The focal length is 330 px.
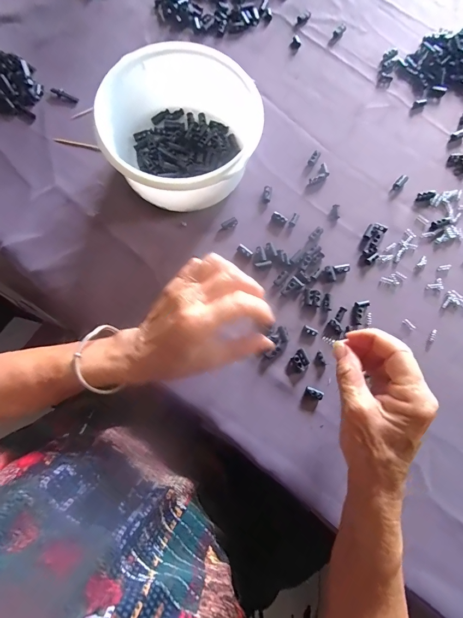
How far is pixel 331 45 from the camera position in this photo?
0.43 m

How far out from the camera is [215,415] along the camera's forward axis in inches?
13.14

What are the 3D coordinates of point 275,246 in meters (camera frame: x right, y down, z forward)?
(0.050, -0.070, 0.369)

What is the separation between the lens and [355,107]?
1.355 feet

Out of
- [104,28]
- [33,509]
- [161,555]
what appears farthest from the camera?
[104,28]

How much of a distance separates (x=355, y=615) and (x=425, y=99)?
54.9 cm

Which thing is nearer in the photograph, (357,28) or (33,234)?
(33,234)

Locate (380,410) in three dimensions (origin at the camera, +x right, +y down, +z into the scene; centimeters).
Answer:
(10.9, 7.4, 23.9)

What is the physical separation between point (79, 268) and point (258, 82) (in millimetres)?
317

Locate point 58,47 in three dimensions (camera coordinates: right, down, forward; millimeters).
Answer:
(-225, -339, 422)

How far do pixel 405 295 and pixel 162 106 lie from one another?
0.36 metres

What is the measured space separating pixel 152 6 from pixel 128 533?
0.60 m

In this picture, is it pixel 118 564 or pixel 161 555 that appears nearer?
pixel 118 564

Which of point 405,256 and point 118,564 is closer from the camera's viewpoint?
point 118,564

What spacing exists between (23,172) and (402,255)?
0.45 m

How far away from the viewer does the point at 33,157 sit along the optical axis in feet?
1.26

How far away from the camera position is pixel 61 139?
1.277 ft

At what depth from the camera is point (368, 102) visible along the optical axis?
415mm

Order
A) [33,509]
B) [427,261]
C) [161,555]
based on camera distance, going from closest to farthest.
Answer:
[33,509], [161,555], [427,261]

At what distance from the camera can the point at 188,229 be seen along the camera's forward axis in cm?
37.7

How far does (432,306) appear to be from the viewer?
0.36m

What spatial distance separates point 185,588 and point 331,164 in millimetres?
440

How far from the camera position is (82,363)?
0.28 metres
